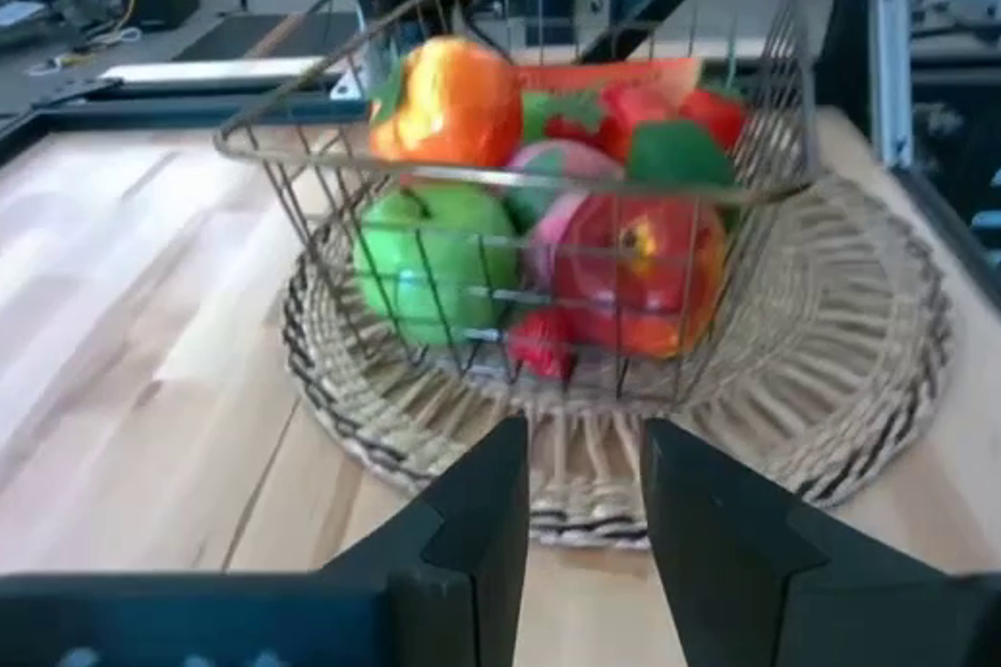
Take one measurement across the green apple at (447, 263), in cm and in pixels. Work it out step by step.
Real size: about 7.4 cm
Edges: (354, 263), (516, 263)
Size in pixels = 516 - 354 = 162 px
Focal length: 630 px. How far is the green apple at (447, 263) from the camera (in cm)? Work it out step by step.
Depth = focal length * real size / size in pixels = 630 * 7.4 / 162 = 28.8 cm
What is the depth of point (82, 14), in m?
3.32
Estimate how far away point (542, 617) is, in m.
0.23
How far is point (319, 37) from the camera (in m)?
3.12
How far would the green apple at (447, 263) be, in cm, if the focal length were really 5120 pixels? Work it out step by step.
Depth = focal length * real size / size in pixels = 5120 * 7.4 / 162 = 233.9 cm
